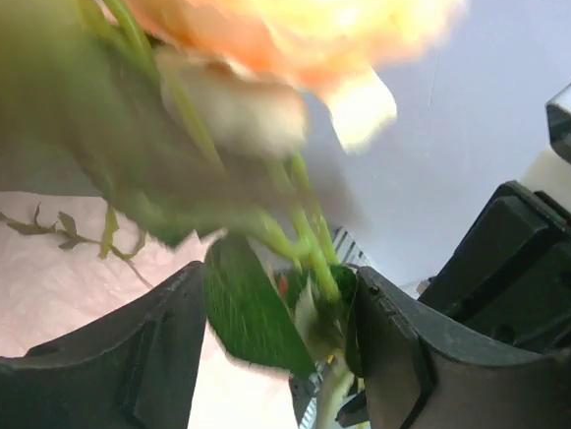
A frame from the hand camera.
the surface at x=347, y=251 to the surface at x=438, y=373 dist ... 87.8 cm
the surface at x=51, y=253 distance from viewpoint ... 48.2 cm
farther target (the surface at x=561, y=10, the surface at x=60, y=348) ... the surface at x=561, y=10
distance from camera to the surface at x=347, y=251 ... 93.2 cm
